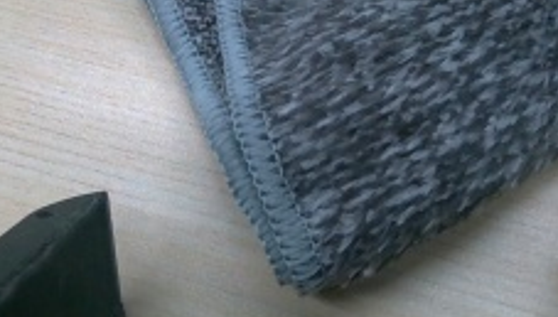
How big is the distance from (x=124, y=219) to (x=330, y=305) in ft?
0.146

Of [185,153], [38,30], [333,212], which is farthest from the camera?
[38,30]

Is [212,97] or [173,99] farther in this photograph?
[173,99]

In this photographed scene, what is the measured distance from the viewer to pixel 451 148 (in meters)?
0.087

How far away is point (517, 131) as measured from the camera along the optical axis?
8.8 cm

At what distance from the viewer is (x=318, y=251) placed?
8.4cm

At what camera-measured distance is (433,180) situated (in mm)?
86

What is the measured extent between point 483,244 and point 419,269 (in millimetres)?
14

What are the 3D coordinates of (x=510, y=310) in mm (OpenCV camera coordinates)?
(42, 28, 94)

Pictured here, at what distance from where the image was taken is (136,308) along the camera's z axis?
0.099 m

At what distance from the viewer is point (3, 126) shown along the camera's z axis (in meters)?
0.121

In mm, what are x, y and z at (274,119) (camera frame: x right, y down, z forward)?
(-1, -6, 88)

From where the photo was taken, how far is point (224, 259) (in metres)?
0.103

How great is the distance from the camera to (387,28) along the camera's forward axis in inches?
3.55

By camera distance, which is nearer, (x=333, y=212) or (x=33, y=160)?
(x=333, y=212)

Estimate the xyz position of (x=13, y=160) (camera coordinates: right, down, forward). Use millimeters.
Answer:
(-56, 1, 117)

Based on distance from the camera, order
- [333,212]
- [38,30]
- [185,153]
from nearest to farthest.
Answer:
[333,212]
[185,153]
[38,30]

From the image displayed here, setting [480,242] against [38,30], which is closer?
[480,242]

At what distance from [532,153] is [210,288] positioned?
6.3 centimetres

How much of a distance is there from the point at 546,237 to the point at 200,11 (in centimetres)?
8.5

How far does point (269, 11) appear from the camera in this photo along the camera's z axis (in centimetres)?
10.7

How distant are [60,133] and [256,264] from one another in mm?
53

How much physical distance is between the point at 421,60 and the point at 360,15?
0.013 meters
